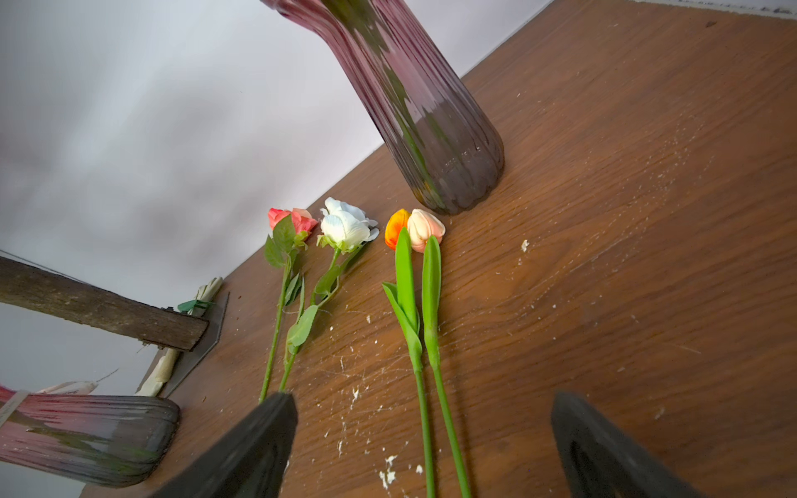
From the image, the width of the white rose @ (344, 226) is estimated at 3 in.
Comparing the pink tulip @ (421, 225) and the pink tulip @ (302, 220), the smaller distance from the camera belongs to the pink tulip @ (421, 225).
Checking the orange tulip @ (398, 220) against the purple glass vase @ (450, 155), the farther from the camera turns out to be the orange tulip.
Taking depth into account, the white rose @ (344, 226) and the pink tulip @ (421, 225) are 5 in apart.
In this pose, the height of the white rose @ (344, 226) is 2 in.
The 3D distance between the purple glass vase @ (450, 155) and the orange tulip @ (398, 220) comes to 4 in.
